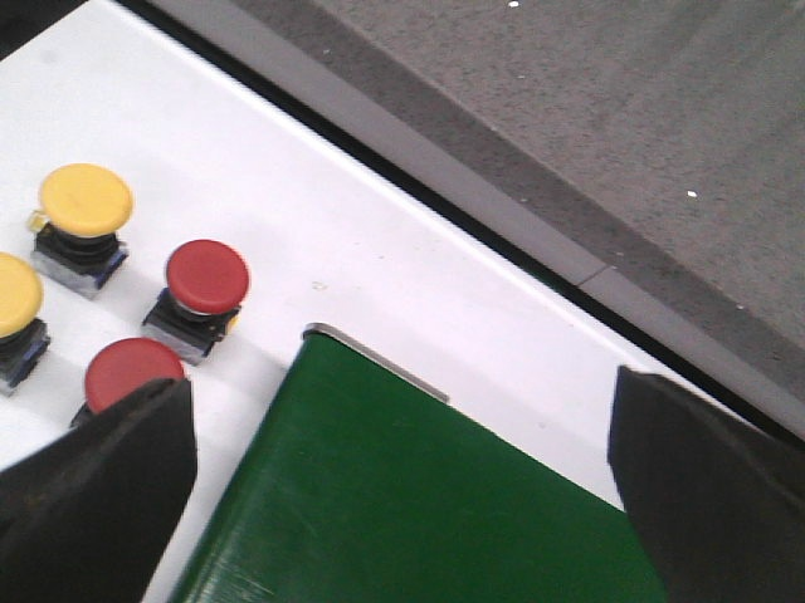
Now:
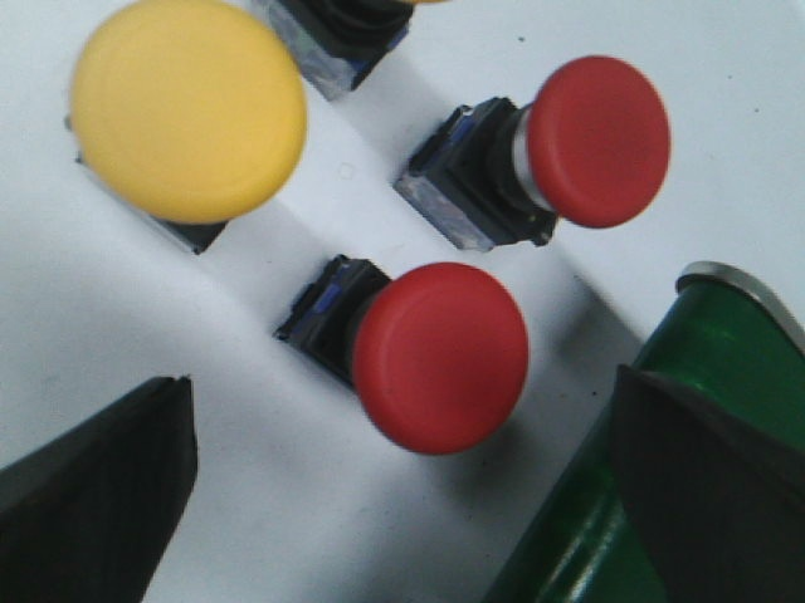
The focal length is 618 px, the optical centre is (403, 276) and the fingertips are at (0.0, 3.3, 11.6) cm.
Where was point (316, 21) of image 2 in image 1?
[63, 259]
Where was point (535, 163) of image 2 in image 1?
[173, 291]
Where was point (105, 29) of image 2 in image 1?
out of view
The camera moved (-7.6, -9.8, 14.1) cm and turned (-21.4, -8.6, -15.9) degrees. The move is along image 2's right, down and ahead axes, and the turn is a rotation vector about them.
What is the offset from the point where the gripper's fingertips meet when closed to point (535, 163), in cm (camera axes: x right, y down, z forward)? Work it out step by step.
Same point in image 1: (173, 291)
Lens distortion: small
With the camera's turn undone = (173, 291) rotated by (21.4, 8.6, 15.9) degrees = (297, 3)
Shift in x = 297 - 535 = -238 px
Pixels from centre = 297 - 403 = -106 px
Depth = (focal length · move right - pixels from centre · move ahead) / shift = (618 · (-7.6) - (-106) · 14.1) / (-238) = (-4696.8 - (-1494.6)) / (-238) = -3202.2 / (-238) = 13.5 cm
Right of the camera = (x - centre x) · depth / focal length = (535 - 403) · 13.5 / 618 = 2.9 cm
Down from the camera = (y - centre y) · depth / focal length = (163 - 276) · 13.5 / 618 = -2.5 cm
Offset = (right, down, depth) - fingertips = (2.9, -2.5, 13.5) - (0.0, 3.3, 11.6) = (2.9, -5.8, 1.9) cm
Between the fingers? no
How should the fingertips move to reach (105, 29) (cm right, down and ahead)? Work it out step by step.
Same point in image 1: out of view, so can't triangulate
Depth by eye ≈ 10.1 cm
Right of the camera = (x - centre x) · depth / focal length = (105 - 403) · 10.1 / 618 = -4.9 cm
Down from the camera = (y - centre y) · depth / focal length = (29 - 276) · 10.1 / 618 = -4.0 cm
Offset = (right, down, depth) - fingertips = (-4.9, -4.0, 10.1) - (0.0, 3.3, 11.6) = (-4.9, -7.3, -1.5) cm
Between the fingers? no
